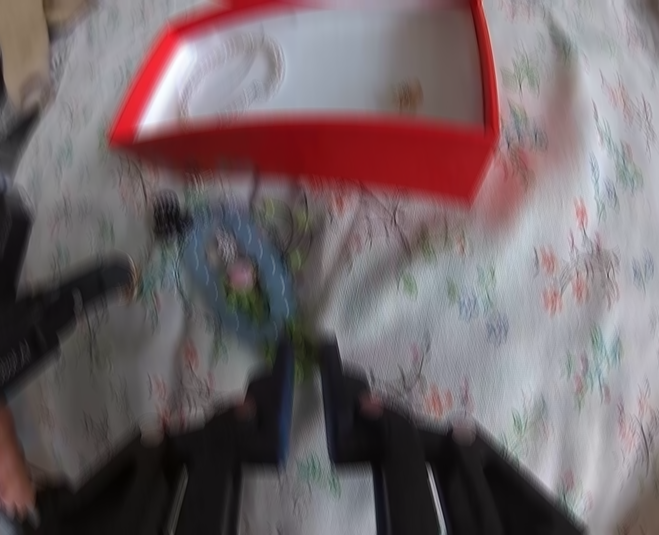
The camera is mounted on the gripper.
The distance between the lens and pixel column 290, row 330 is 13.3cm.
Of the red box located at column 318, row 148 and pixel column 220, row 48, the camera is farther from pixel column 220, row 48.
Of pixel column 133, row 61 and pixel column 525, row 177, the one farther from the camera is pixel column 133, row 61.
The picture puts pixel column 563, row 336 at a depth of 10.4cm.
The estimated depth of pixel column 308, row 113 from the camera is 11.0cm.
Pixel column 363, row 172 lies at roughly 11.7cm from the camera.
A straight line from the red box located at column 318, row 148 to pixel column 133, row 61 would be 28.6cm long.
